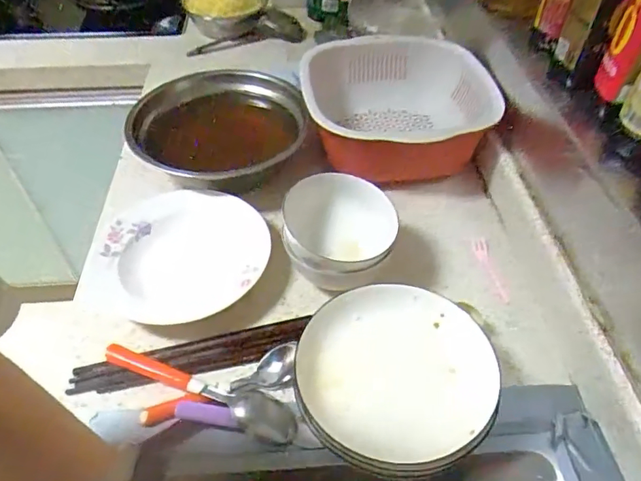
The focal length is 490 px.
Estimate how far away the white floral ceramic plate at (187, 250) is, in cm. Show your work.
Edges: (87, 257), (270, 257)
True size across the view ≈ 21.3 cm
Size in the image = 270 − 87 = 183 px
Distance = focal length × true size / size in the image = 490 × 21.3 / 183 = 57.0 cm
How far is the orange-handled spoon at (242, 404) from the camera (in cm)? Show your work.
Edges: (111, 344), (295, 436)
True size across the view ≈ 20.0 cm
Size in the image = √((295 − 111)² + (436 − 344)²) = 206 px
Distance = focal length × true size / size in the image = 490 × 20.0 / 206 = 47.6 cm
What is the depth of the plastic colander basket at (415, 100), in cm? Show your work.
Edges: (306, 107), (506, 107)
True size across the view ≈ 29.1 cm
Size in the image = 506 − 306 = 200 px
Distance = focal length × true size / size in the image = 490 × 29.1 / 200 = 71.3 cm
